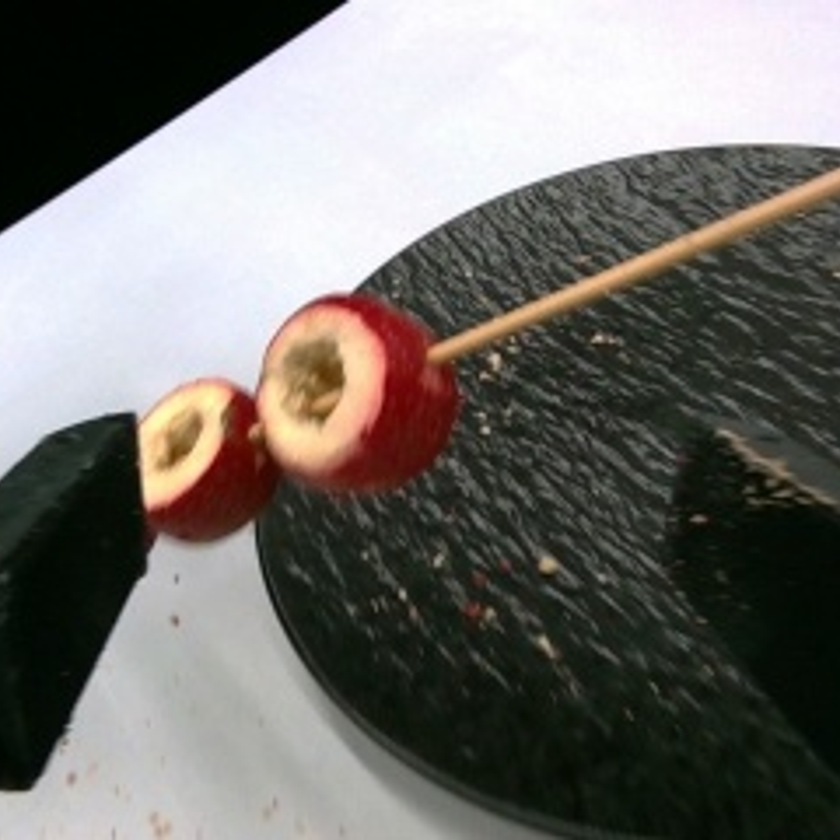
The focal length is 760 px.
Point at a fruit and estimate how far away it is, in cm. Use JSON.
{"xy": [355, 400], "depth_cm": 11.5}
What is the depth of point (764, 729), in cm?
13.3
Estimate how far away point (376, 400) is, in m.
0.113
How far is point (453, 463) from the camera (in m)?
0.208
